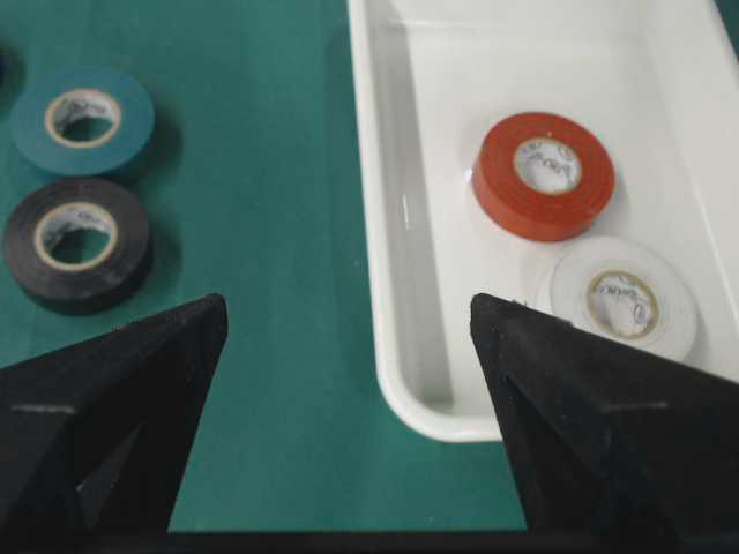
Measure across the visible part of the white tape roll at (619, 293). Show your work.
Actual size ≈ 7.2 cm
Opposite edges: (555, 268), (696, 316)
Apparent size = √((696 - 555)² + (316 - 268)²) = 149 px
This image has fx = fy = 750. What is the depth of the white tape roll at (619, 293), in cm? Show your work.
Distance = focal length × actual size / apparent size = 750 × 7.2 / 149 = 36.2 cm
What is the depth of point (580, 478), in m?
0.122
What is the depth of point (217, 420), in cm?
33.1
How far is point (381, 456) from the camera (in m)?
0.333
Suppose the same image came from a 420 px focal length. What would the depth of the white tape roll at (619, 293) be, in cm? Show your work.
Distance = focal length × actual size / apparent size = 420 × 7.2 / 149 = 20.3 cm
